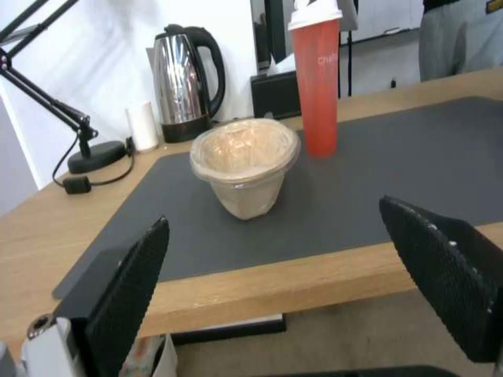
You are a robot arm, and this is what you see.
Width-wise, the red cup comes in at 0.066 m.
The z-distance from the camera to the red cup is 0.431 m.
